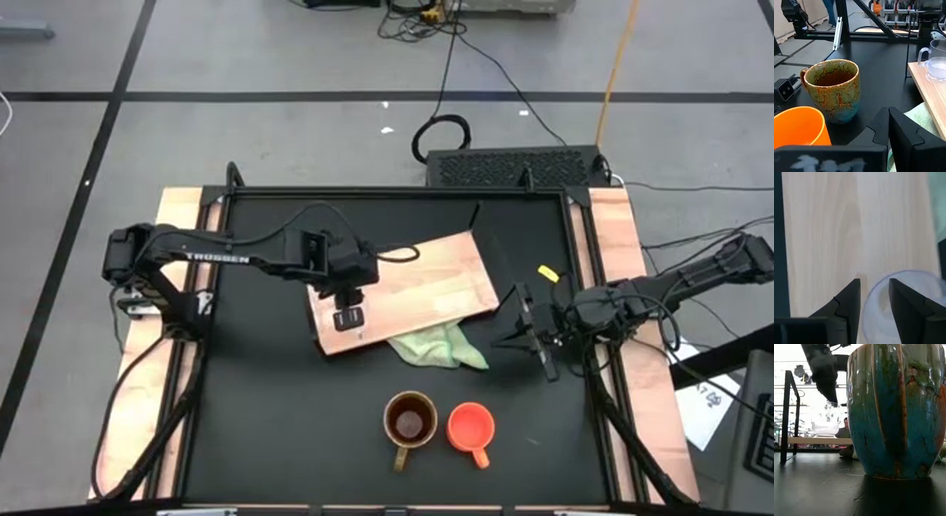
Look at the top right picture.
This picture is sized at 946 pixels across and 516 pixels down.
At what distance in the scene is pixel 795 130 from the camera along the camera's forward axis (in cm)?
26.8

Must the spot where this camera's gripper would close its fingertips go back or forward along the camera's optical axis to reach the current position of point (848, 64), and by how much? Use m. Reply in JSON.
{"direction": "forward", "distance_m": 0.214}

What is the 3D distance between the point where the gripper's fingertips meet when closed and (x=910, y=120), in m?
0.029

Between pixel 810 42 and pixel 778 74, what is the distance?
4.325 feet

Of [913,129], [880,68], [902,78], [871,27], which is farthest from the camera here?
[871,27]

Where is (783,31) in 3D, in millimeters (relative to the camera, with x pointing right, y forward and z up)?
(-1627, 3460, 1174)

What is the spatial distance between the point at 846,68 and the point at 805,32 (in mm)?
612

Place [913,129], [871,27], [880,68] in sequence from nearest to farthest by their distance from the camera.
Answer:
[913,129] < [880,68] < [871,27]

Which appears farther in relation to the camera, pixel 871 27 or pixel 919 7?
pixel 871 27

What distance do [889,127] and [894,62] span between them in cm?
49.0

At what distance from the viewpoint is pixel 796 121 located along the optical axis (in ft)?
0.856

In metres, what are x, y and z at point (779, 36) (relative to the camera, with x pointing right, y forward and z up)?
(-1.680, 3.388, 1.038)

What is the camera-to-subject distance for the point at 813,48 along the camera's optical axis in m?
3.234

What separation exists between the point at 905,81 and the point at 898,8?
7.469 feet

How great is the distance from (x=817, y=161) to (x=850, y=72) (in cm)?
29.1

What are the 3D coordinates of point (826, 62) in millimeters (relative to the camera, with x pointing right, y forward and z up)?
(-69, 330, 49)

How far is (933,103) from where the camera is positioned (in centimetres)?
29.6

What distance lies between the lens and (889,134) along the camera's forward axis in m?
0.088

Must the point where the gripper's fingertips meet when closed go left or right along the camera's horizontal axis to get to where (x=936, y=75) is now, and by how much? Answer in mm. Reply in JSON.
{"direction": "right", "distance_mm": 156}

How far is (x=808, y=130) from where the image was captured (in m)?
0.277

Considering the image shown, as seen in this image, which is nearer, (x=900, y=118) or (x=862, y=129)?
(x=900, y=118)

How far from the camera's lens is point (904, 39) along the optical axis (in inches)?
27.12

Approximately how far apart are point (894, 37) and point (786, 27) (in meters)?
3.493

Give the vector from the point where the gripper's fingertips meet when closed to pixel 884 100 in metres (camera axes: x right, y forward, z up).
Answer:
(0.042, 0.283, -0.018)

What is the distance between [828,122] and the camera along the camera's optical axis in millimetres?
350

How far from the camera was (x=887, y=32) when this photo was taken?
0.702 meters
